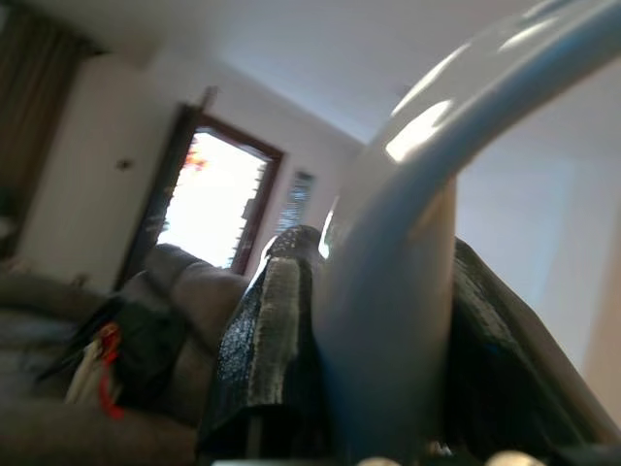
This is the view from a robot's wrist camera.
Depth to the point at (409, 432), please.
~6.1 centimetres
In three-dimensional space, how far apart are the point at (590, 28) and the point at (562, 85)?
~0.9 centimetres
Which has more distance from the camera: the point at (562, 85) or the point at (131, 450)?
The point at (131, 450)
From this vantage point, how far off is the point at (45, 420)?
~83.8 centimetres
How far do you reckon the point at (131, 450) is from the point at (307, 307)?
~101.3 centimetres
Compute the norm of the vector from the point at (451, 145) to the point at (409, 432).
~4.8 centimetres
